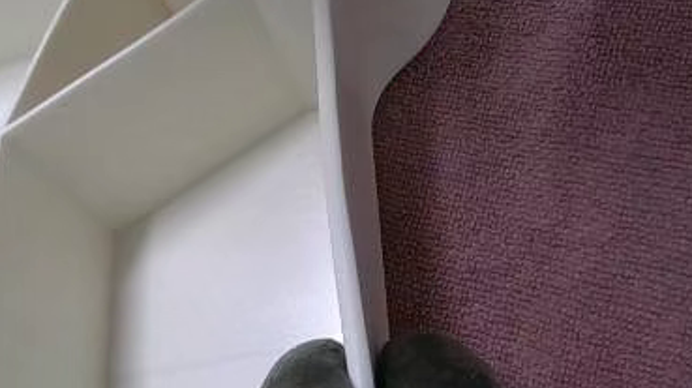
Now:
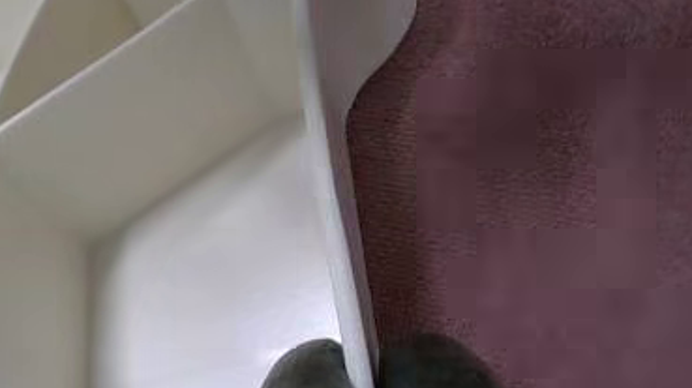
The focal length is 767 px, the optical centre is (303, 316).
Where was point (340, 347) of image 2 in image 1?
on the gripper
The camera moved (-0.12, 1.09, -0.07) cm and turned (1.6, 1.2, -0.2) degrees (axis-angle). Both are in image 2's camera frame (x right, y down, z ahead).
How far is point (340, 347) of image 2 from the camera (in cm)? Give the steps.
In image 1: it moves with the camera, so can't triangulate
Estimated depth ≈ 9.1 cm
